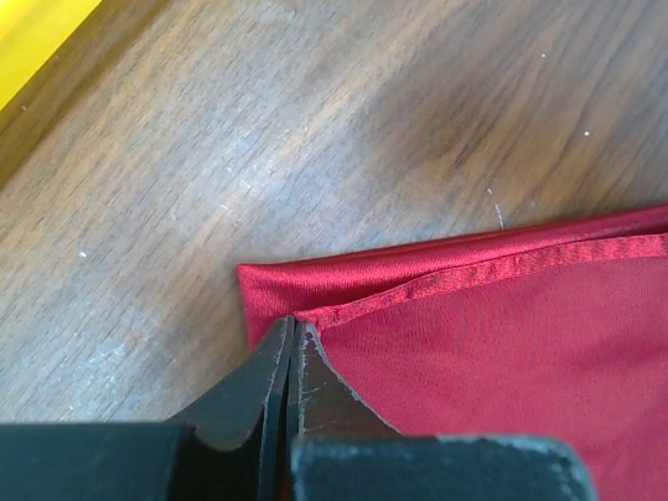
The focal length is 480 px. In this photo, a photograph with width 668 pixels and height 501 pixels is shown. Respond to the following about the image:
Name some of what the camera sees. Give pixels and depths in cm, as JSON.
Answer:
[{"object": "napkin", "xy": [512, 349], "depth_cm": 19.0}]

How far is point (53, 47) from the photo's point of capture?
0.502ft

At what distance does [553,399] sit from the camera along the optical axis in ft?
0.649

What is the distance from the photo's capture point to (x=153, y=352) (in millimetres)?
167

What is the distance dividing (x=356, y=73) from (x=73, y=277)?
0.411ft

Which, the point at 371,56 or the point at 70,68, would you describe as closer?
the point at 70,68

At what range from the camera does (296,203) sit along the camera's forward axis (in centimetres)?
17.8

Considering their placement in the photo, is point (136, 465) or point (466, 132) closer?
point (136, 465)

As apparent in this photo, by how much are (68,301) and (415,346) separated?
0.123 metres

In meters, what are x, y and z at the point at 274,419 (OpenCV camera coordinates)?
(-0.010, 0.028, 0.080)

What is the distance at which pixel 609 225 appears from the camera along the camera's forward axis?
198mm

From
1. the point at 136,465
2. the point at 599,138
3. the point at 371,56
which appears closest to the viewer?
the point at 136,465

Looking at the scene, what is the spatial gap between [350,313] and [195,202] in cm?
6.8

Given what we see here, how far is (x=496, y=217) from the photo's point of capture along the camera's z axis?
0.646ft

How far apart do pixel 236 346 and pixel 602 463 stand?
16.3cm

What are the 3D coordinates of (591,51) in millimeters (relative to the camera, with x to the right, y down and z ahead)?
(110, -85, 208)

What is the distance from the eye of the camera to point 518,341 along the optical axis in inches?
7.49

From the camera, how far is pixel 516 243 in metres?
0.187
